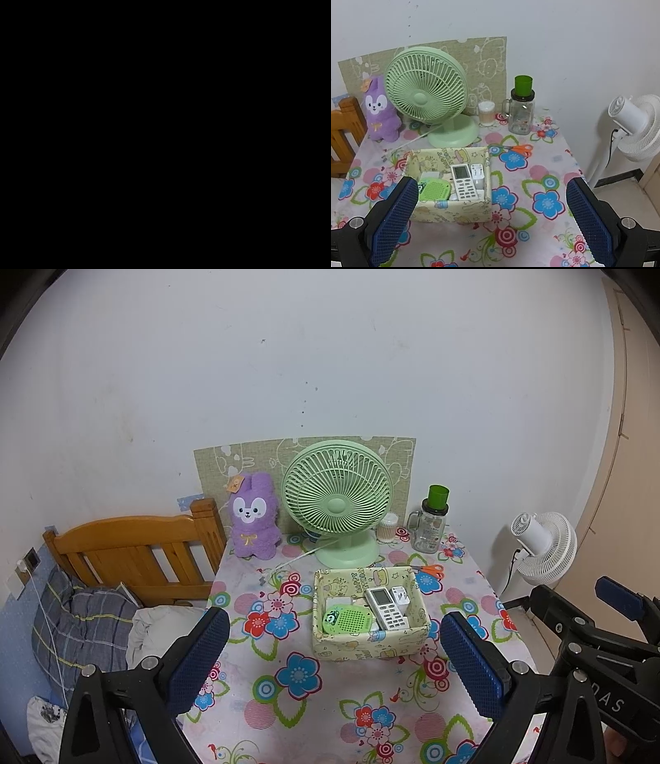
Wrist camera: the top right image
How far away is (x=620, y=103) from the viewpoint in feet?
2.232

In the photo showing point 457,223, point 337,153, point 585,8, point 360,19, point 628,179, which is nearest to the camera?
point 457,223

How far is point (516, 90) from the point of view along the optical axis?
0.597 meters

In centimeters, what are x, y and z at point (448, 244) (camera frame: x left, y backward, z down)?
(10.1, -40.3, 24.4)

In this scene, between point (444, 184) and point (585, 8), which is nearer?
point (444, 184)

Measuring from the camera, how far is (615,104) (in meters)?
0.706

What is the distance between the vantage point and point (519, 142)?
652 millimetres

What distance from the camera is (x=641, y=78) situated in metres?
0.774

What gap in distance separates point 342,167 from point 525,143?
2.860ft

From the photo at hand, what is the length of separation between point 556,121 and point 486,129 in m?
0.334

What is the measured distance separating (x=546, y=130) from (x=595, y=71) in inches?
12.79

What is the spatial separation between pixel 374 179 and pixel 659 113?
3.324 ft

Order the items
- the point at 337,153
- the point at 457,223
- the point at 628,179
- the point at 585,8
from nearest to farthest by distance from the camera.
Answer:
1. the point at 457,223
2. the point at 585,8
3. the point at 337,153
4. the point at 628,179

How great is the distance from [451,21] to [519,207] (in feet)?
1.812

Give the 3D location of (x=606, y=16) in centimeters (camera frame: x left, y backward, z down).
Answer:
(-40.6, -58.6, -41.4)

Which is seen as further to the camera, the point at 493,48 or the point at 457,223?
the point at 493,48

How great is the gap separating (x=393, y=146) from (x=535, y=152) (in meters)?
0.464

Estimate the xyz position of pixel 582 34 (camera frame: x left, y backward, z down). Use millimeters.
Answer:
(-308, -626, -343)

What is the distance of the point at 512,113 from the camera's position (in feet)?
2.097

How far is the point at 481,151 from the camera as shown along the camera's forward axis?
19.76 inches

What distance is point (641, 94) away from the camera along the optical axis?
0.833 metres

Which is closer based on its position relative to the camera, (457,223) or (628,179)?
(457,223)

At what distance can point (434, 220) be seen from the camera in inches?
16.94
